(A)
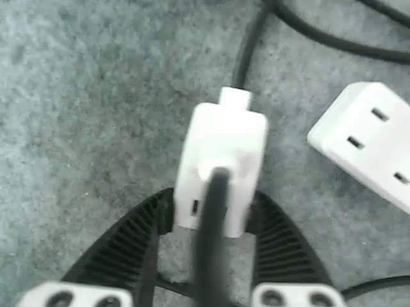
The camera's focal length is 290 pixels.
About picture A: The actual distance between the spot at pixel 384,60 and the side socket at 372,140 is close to 3.7 centimeters.
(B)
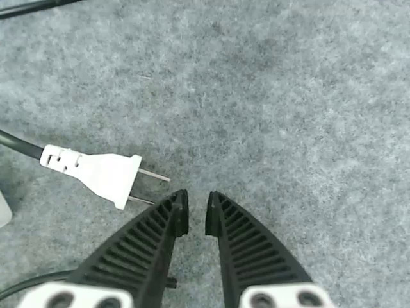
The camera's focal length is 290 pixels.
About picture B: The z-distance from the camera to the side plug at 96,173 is 12.2 centimeters.
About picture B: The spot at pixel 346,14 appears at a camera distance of 15.2 centimeters.
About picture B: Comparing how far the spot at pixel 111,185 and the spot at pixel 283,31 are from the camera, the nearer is the spot at pixel 111,185.
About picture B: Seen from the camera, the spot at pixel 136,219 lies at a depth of 10.4 centimeters.
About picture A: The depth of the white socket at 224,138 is 10.4 centimeters.
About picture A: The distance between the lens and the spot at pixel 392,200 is 10.5 centimeters.
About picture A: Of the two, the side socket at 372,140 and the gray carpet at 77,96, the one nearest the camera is the side socket.
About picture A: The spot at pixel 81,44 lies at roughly 12.5 centimeters from the camera.
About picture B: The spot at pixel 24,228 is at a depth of 13.0 centimeters.
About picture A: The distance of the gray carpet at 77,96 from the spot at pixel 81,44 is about 2.2 centimeters.
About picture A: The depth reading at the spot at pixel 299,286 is 7.5 centimeters.
